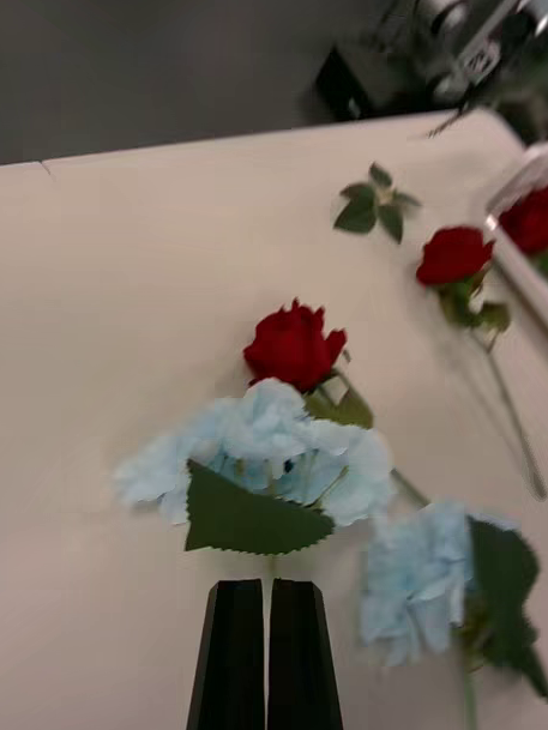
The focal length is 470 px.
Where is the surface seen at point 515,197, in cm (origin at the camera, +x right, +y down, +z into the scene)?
(34.4, -24.1, 66.7)

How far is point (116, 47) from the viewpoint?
165.8cm

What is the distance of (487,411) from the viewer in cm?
51.8

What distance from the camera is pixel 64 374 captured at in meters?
0.327

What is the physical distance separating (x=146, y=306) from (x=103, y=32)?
1799 mm

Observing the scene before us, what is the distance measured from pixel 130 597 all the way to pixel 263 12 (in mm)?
2672

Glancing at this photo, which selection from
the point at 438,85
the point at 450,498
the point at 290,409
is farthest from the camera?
the point at 438,85

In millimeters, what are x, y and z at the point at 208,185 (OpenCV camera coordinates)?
(-66, -182, 470)

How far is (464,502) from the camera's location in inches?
17.56

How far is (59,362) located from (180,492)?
0.409ft

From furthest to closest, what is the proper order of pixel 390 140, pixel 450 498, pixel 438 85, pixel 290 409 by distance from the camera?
pixel 438 85, pixel 390 140, pixel 450 498, pixel 290 409

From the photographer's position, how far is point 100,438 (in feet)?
1.050

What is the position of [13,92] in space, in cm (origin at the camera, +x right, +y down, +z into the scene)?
(-77.3, -81.1, 136.6)

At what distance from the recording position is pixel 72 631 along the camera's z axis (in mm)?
268

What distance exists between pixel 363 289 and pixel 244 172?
0.181 meters

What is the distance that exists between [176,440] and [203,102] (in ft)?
5.816

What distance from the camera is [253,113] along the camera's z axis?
1.852 m

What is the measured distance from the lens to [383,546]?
0.361m

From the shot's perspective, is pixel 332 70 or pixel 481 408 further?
pixel 332 70

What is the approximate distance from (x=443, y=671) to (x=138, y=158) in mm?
512

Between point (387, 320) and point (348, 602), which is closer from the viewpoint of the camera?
point (348, 602)

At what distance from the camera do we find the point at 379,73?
2.044m

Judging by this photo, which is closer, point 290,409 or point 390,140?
point 290,409
